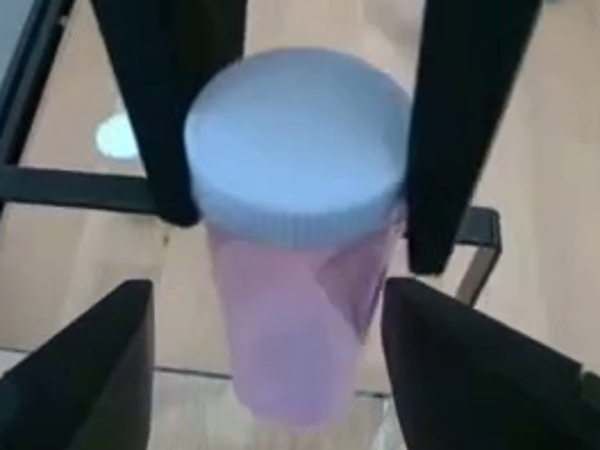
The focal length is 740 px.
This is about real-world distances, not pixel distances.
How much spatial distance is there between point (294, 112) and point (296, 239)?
15 millimetres

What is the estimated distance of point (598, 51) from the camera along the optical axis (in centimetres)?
45.6

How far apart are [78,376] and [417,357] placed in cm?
5.0

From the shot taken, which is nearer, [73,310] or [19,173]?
[19,173]

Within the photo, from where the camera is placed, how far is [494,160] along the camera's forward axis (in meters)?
0.416

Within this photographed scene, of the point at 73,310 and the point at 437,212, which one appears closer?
the point at 437,212

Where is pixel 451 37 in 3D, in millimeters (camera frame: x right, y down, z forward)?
(14, -18, 73)

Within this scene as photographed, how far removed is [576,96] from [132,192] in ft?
1.071

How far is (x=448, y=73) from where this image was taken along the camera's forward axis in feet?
0.244

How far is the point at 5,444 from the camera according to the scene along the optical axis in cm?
6.0

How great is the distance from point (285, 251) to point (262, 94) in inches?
0.73

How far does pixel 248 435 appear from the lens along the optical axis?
0.293m

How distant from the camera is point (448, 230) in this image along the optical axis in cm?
8.4

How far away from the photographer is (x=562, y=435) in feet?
0.235

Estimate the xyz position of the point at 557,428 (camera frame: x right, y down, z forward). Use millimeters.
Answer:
(23, 19, 72)

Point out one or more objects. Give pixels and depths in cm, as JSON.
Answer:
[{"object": "white cap", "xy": [289, 223], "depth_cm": 8.0}]

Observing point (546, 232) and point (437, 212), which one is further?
point (546, 232)

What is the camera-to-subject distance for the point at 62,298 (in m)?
0.369
